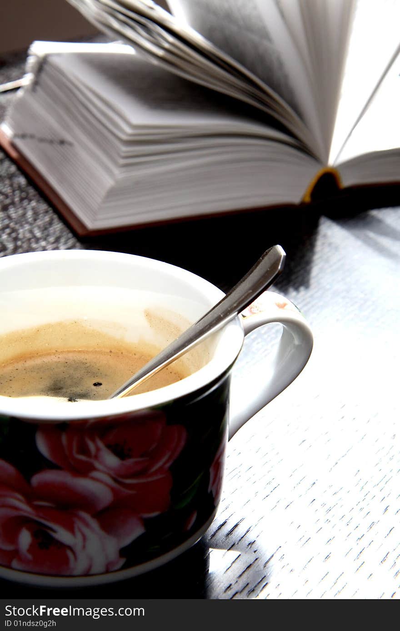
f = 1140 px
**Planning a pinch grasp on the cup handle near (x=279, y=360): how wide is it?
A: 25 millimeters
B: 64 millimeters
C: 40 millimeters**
A

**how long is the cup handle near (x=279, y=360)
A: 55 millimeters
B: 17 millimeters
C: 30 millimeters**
A

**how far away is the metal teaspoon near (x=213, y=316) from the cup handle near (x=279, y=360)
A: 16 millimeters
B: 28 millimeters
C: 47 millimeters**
C

